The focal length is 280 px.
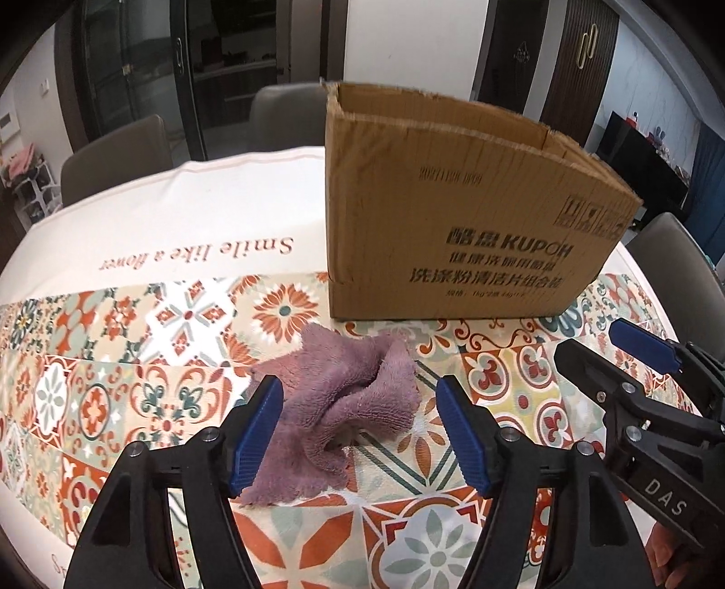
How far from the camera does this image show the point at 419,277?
0.581 feet

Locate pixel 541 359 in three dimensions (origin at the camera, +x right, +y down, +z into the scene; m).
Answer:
(0.163, 0.046, 0.209)

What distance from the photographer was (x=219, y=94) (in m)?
2.084

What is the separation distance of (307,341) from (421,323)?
101mm

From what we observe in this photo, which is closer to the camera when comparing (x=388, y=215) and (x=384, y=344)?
(x=388, y=215)

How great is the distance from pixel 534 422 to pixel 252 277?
0.893 ft

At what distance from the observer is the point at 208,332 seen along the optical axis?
20.5 centimetres

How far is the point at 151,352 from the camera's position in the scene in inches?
7.39

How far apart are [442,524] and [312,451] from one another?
3.91 inches

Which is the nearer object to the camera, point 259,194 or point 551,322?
point 551,322

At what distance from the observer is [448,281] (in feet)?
0.592

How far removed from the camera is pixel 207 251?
0.856 feet

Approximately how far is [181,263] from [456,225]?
264 millimetres

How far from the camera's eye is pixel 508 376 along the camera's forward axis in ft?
0.649

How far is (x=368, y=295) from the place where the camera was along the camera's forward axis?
18.9 centimetres

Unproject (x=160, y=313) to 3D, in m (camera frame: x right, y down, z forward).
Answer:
(-0.185, 0.005, 0.211)

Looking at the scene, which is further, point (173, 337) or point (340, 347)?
point (173, 337)
